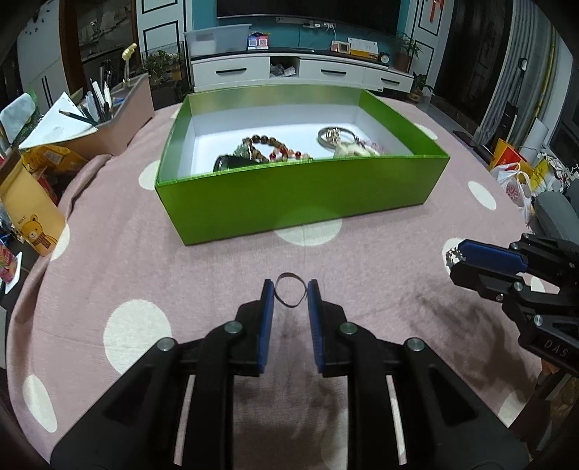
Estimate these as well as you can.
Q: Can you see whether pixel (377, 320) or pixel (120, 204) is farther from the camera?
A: pixel (120, 204)
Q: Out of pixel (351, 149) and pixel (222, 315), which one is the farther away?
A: pixel (351, 149)
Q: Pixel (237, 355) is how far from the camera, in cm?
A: 6.8
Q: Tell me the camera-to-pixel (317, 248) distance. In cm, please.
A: 19.7
